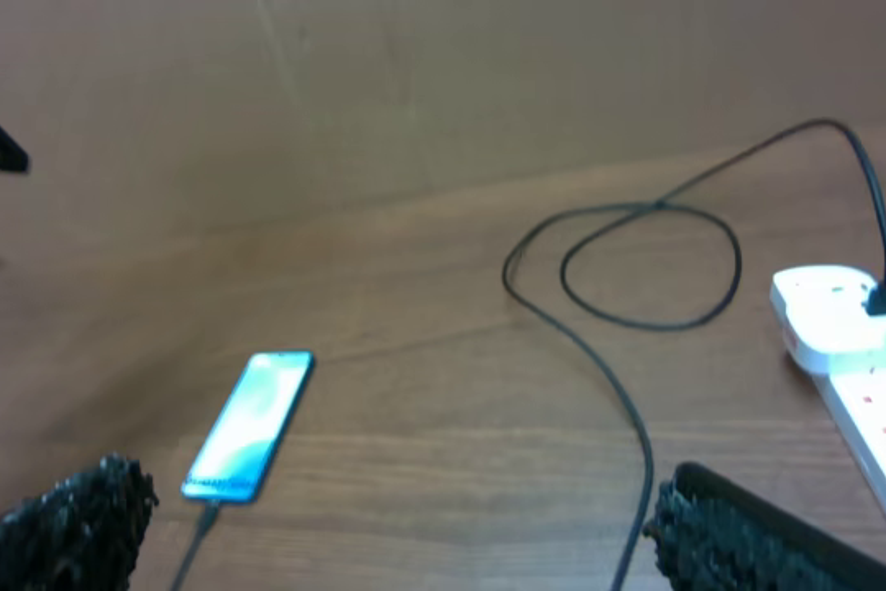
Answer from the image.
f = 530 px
What's the approach-axis offset to the white plug at pixel 839,342 from the fingertips?
=> 219 mm
Align with the white plug at pixel 839,342: left or right?
=> right
How far must the end effector move forward until its tips are level with the phone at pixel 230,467?
=> 279 mm
Which direction, left or right, aligns the end effector with the phone?
=> left
